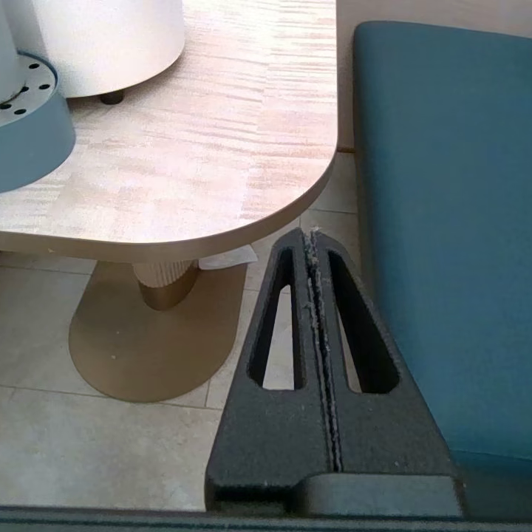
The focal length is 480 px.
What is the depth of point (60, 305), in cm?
114.5
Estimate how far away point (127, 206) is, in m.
0.330
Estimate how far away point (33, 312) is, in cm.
112.8
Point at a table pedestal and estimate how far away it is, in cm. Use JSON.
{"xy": [151, 340], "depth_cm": 107.6}
